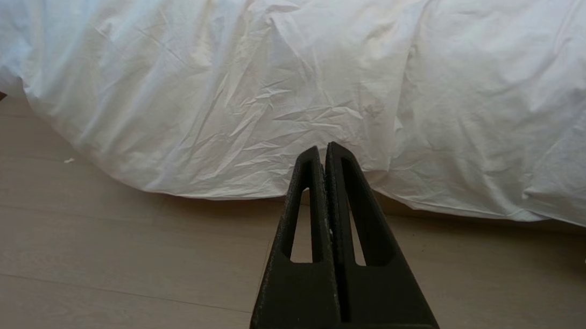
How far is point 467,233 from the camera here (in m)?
0.936

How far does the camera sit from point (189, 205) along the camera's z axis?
1025 mm

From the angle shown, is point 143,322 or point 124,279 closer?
point 143,322

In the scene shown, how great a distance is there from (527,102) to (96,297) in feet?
3.254

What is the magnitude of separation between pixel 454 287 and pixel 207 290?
60.0cm

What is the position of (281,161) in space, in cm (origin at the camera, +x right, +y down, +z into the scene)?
(-2.3, -0.5, 68.0)

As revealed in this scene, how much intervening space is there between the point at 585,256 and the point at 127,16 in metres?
1.169

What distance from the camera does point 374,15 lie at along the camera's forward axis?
559 mm

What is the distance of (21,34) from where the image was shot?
68.1 centimetres

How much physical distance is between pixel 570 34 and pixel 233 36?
531 mm

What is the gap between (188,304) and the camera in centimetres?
83.4

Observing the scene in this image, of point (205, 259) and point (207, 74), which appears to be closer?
point (207, 74)

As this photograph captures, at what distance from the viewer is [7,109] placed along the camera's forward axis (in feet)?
4.537

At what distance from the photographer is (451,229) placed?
3.105 ft

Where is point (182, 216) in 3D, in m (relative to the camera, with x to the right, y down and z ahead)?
(-0.317, 0.150, 1.005)

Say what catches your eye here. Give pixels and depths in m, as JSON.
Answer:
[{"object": "floor", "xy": [82, 243], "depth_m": 0.957}]

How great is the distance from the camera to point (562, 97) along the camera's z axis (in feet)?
1.799

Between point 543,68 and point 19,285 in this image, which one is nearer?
point 543,68
